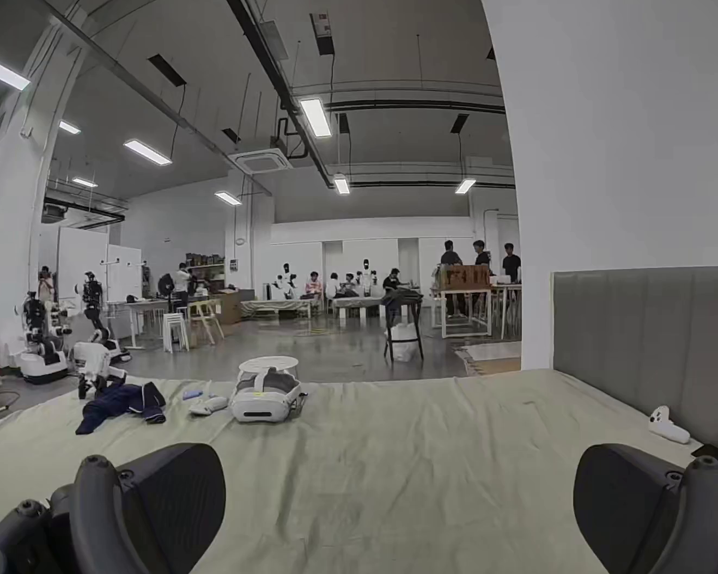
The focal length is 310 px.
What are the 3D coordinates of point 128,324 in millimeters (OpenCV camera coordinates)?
(-3922, 564, 4343)

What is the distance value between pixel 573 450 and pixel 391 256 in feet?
23.67

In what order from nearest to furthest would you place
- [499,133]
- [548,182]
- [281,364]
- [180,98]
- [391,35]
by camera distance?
[548,182] < [281,364] < [391,35] < [180,98] < [499,133]

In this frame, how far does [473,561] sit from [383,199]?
8.04m

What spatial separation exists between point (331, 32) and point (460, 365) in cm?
575.1

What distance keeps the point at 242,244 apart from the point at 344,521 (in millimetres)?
8231

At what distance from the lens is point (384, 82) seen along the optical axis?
18.084 feet

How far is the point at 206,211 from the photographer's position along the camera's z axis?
8.08m

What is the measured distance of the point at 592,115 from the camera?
75.9 cm

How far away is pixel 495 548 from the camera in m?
0.28

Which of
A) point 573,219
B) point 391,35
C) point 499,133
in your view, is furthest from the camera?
point 499,133

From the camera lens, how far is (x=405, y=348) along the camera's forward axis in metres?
3.16

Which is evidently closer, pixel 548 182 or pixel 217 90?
pixel 548 182

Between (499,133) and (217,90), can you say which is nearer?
(217,90)

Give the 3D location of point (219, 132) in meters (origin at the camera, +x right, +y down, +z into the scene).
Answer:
(-3.709, -3.977, 6.977)

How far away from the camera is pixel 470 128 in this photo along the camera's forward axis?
7108 mm

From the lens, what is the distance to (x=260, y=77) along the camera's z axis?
529.4 cm

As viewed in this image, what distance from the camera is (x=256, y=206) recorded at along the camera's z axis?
26.505 feet

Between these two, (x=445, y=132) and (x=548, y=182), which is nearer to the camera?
(x=548, y=182)

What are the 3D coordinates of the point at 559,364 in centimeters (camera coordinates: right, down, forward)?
(74.7, 28.9, 97.4)

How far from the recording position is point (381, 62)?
5.05 m

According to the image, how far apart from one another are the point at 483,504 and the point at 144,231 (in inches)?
407.14

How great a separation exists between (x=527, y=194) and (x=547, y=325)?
66.7 cm
